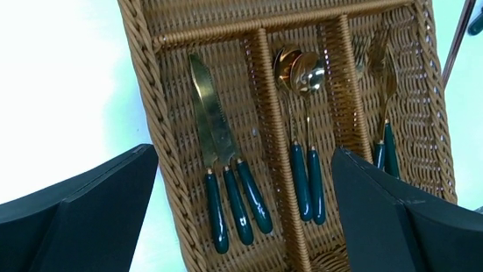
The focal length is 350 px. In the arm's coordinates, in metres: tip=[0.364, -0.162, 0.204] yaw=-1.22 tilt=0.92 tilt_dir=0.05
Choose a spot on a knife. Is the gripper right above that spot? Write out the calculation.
Knife: at (229, 153)
Spot straight below the gripper: (177, 129)
Error right in the image ≈ 0.048 m
Error up in the image ≈ -0.024 m
Image right, in the arm's axes = (cos(yaw), sin(yaw)) = (cos(-1.22), sin(-1.22)) = (0.344, -0.939)
Image up, in the arm's axes = (-sin(yaw), cos(yaw)) = (0.939, 0.344)
Move = error right × image right + error up × image up = 0.048 × (0.344, -0.939) + (-0.024) × (0.939, 0.344) = (-0.006, -0.053) m
New position = tip + move = (0.364, -0.162) + (-0.006, -0.053) = (0.358, -0.215) m
Distance to move = √((-0.006)² + (-0.053)²) = 0.053 m
Lined up (within 0.02 m)? 0.053 ≥ 0.02, so no
